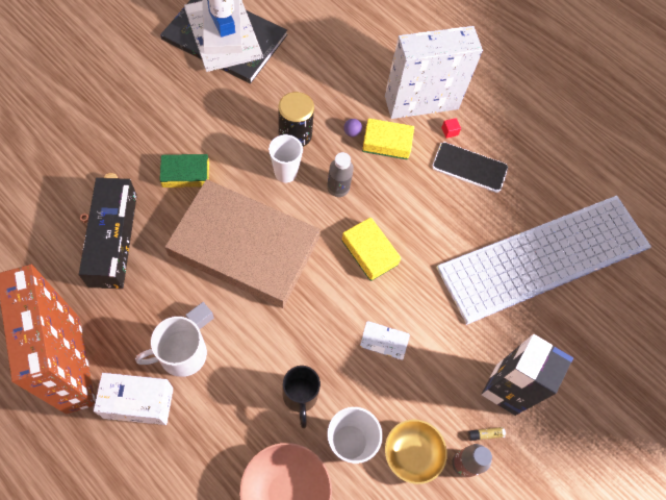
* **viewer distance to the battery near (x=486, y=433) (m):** 1.22
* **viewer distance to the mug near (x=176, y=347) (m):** 1.26
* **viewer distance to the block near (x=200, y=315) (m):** 1.25
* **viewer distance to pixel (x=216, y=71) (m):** 1.53
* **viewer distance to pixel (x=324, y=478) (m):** 1.16
